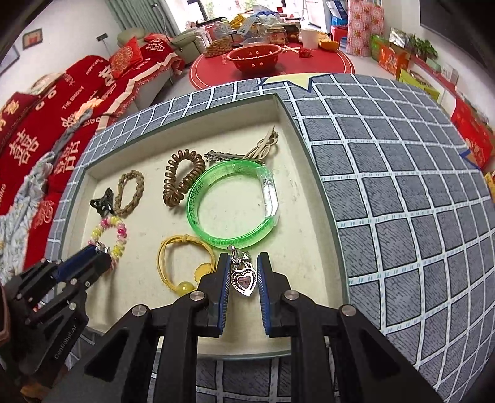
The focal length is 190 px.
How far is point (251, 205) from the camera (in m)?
0.15
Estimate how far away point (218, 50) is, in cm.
67.5
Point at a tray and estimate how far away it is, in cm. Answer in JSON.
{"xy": [303, 248], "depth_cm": 12.8}
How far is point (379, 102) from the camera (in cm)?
17.8
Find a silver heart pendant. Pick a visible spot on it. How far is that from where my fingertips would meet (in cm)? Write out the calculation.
Where the fingertips would meet: at (243, 264), depth ≈ 12.9 cm
Silver heart pendant: at (243, 280), depth ≈ 12.2 cm
Forward = object depth − fingertip depth = 12.2 − 12.9 = -0.7 cm
Right of the fingertips ≈ 0.0 cm
Down from the fingertips ≈ 0.9 cm
Straight-line distance = √(forward² + right² + down²) = √((-0.7)² + 0.0² + 0.9²) = 1.1 cm
